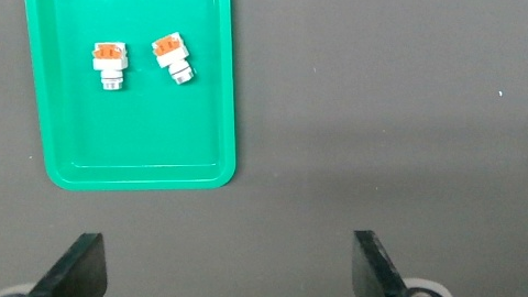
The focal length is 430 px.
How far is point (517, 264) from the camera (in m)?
0.644
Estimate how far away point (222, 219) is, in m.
0.632
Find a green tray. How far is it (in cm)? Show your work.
Pixel: (157, 133)
Endpoints: (34, 68), (231, 61)
Size in pixels = sqrt((231 - 34)^2 + (68 - 61)^2) = 197 px
Real size: about 26.2 cm
Distance = focal length * real size / size in pixels = 430 * 26.2 / 197 = 57.2 cm
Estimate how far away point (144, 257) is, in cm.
64.5
